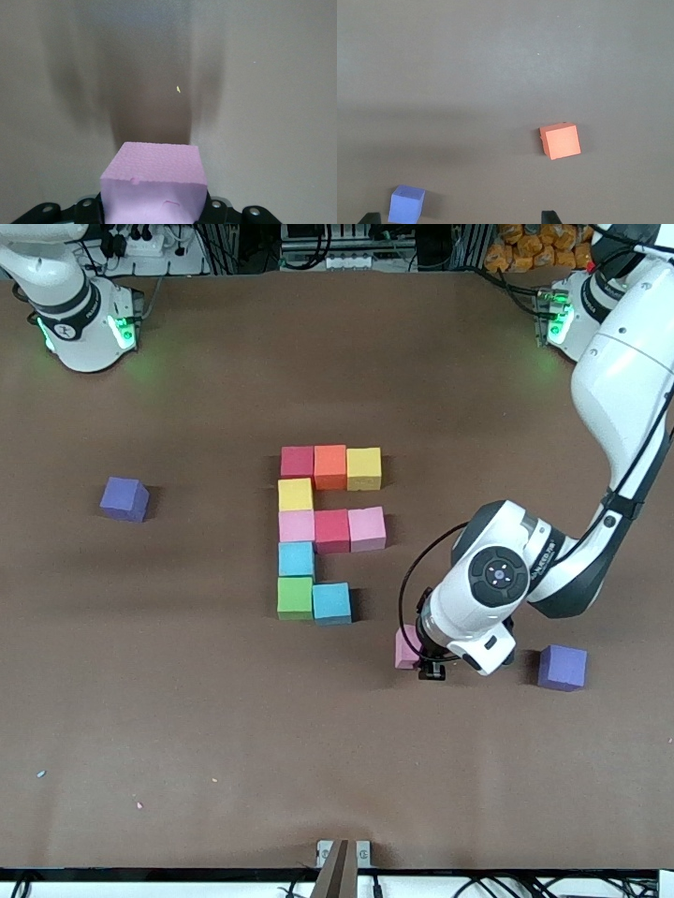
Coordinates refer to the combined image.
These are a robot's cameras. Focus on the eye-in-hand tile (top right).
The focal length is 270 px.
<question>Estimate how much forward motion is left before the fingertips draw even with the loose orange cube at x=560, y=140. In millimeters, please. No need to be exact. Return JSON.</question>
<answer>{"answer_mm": 373}</answer>
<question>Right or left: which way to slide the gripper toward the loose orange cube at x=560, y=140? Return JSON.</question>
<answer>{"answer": "right"}</answer>
